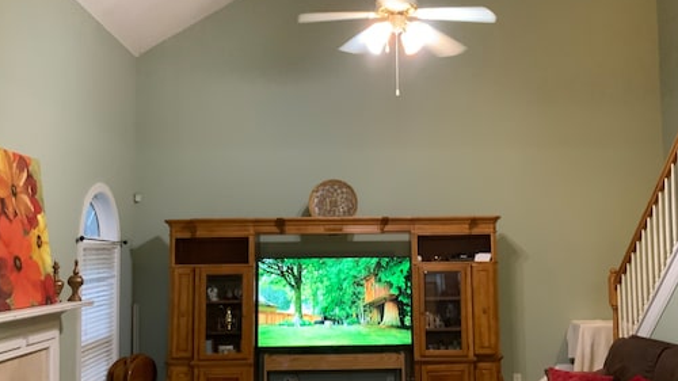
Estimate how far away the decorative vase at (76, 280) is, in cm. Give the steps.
Edge pixels: (75, 259), (75, 302)
Real size ≈ 30.3 cm
Size in pixels = 302 - 259 = 43 px
Focal length ≈ 680 px
Distance = focal length * real size / size in pixels = 680 * 30.3 / 43 = 479.2 cm
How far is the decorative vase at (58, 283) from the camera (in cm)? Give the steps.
Edge pixels: (56, 260), (58, 301)
Real size ≈ 28.1 cm
Size in pixels = sqrt((58 - 56)^2 + (301 - 260)^2) = 41 px
Distance = focal length * real size / size in pixels = 680 * 28.1 / 41 = 466.0 cm
